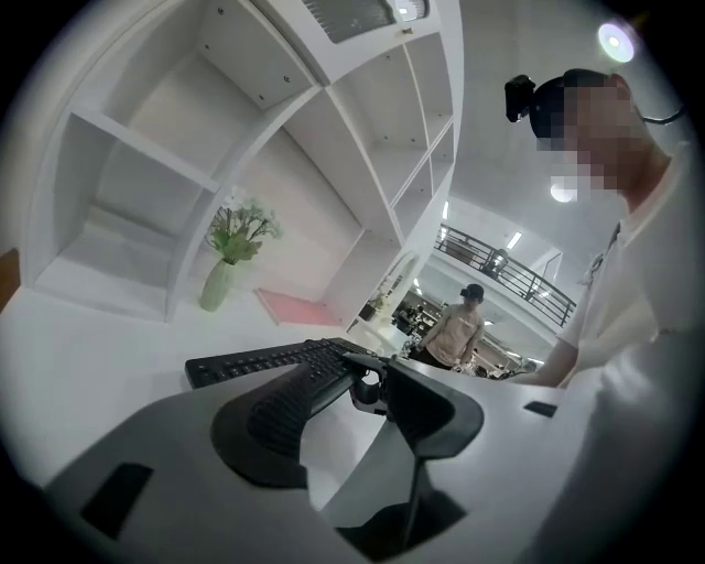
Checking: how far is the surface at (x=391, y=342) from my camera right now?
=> 47.6 in, roughly.
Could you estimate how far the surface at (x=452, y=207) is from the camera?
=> 163.7 in or so.
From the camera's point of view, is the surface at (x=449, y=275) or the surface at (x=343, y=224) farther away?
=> The surface at (x=449, y=275) is deeper.
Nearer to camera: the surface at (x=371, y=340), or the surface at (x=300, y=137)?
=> It looks like the surface at (x=300, y=137) is nearer.
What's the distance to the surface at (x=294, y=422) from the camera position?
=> Somewhere near 2.8 in.
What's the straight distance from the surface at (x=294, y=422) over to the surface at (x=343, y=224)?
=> Just about 30.0 in.
